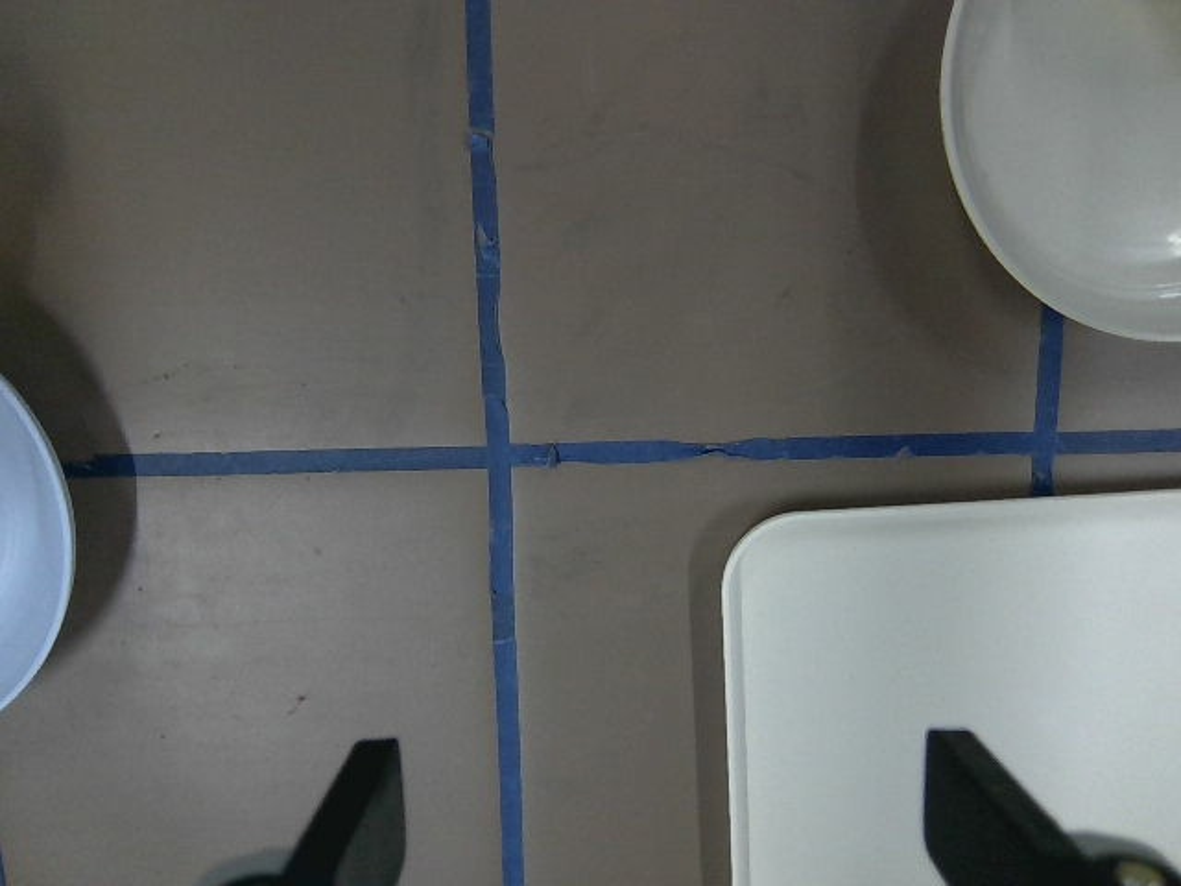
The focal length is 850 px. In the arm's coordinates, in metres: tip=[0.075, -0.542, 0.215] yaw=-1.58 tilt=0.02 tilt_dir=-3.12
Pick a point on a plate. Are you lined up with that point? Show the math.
Plate: at (1060, 91)
Going straight down, the gripper lands at: (623, 523)
Error right in the picture ≈ 0.177 m
Error up in the picture ≈ 0.178 m
Picture right, in the arm's axes = (cos(yaw), sin(yaw)) = (cos(-1.58), sin(-1.58)) = (-0.009, -1.000)
Picture up, in the arm's axes = (-sin(yaw), cos(yaw)) = (1.000, -0.009)
Move = error right × picture right + error up × picture up = 0.177 × (-0.009, -1.000) + 0.178 × (1.000, -0.009) = (0.176, -0.179) m
Goal = tip + move = (0.075, -0.542) + (0.176, -0.179) = (0.251, -0.721) m
Length of the move = √(0.176² + (-0.179)²) = 0.251 m
Lined up (within 0.02 m)? 0.251 ≥ 0.02, so no
